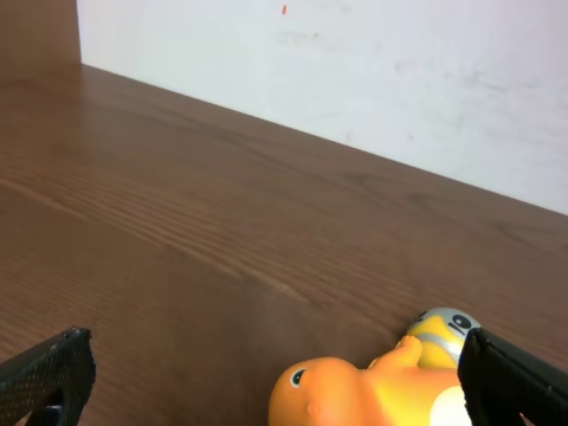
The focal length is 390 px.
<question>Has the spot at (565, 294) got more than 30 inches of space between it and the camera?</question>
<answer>No</answer>
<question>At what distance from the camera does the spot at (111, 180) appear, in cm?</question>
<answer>Approx. 42.3 centimeters</answer>
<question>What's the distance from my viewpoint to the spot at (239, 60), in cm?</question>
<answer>Approx. 61.2 centimeters</answer>
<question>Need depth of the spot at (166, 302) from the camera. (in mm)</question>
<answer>Approx. 305 millimeters</answer>
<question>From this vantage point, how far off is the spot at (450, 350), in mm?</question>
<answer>Approx. 258 millimeters</answer>
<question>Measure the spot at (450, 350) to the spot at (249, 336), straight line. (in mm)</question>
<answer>Approx. 143 millimeters</answer>
